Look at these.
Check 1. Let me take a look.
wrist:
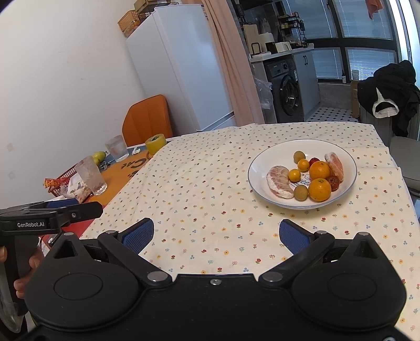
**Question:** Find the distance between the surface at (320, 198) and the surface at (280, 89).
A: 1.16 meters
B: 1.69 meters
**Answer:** B

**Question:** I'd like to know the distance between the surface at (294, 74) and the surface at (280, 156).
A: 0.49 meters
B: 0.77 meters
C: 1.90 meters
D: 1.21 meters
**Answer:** C

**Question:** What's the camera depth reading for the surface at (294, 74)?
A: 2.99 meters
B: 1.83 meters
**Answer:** B

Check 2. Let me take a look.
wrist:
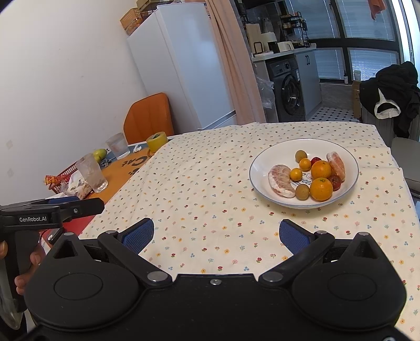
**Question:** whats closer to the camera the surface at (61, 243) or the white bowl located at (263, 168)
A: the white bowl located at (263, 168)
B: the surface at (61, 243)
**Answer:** B

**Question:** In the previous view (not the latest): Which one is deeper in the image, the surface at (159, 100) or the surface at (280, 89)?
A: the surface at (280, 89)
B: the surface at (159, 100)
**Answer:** A

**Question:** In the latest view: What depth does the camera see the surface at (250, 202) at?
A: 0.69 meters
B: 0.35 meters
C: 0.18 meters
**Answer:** B

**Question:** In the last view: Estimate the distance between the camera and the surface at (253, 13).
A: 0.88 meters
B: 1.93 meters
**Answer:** B

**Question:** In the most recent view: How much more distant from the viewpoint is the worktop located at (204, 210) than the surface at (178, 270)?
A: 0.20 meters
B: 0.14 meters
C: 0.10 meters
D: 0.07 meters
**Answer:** C

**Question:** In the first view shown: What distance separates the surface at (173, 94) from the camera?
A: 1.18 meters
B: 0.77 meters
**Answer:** A

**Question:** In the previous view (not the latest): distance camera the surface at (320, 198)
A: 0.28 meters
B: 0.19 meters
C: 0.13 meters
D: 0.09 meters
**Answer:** A

